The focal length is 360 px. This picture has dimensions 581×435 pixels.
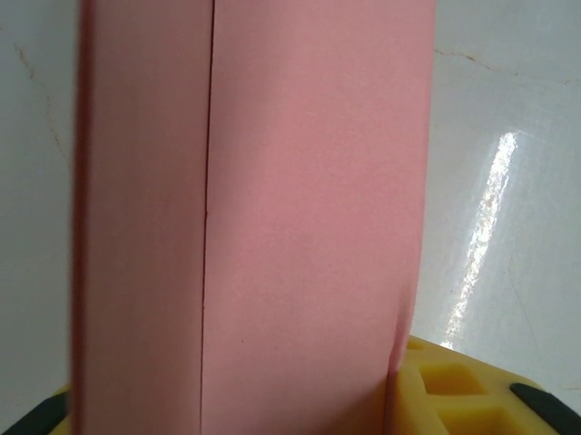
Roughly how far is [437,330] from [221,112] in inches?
5.91

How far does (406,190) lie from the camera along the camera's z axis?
2.71 inches

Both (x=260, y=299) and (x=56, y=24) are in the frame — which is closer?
(x=260, y=299)

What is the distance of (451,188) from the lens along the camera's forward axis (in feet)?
0.550

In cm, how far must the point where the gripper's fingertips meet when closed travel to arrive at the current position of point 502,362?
12.7

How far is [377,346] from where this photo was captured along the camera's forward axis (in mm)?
68

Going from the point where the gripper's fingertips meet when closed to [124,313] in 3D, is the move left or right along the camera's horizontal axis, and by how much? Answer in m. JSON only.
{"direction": "left", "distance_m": 0.027}

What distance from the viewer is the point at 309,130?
6.5cm

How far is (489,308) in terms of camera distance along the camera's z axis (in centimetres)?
16.7

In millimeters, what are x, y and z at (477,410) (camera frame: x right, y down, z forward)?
(31, 32, 58)

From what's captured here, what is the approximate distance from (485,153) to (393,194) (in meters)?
0.126

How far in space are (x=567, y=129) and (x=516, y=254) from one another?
6.5cm

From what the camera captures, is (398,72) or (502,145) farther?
(502,145)

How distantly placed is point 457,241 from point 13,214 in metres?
0.208

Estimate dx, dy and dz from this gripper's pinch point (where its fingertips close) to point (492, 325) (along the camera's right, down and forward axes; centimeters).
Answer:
(9.4, 1.7, 7.3)

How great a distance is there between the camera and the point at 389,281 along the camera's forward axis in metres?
0.069

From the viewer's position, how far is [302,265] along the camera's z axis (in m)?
0.066

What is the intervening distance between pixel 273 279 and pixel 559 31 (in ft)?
0.643

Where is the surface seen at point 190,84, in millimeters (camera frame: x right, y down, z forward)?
(-17, -22, 60)

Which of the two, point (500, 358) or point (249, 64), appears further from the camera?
point (500, 358)

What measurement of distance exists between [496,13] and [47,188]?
22.8cm

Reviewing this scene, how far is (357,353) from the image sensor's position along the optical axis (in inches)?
2.66

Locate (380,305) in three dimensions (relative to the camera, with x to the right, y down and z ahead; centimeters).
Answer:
(1.7, 1.7, 6.8)

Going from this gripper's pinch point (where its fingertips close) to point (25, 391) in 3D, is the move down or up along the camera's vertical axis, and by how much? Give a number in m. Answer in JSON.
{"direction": "down", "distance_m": 0.046}

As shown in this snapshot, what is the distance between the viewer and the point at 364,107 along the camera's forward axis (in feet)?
0.220
